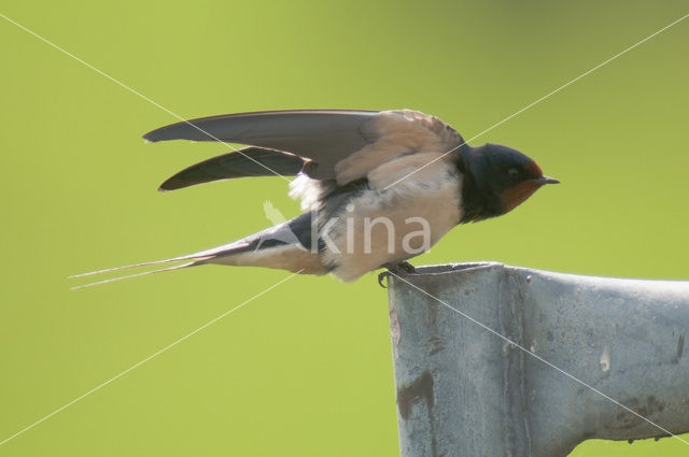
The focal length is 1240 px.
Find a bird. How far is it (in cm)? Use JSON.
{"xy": [351, 186], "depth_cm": 46.2}
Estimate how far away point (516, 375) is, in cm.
35.7
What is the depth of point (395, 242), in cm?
46.2
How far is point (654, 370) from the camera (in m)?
0.35
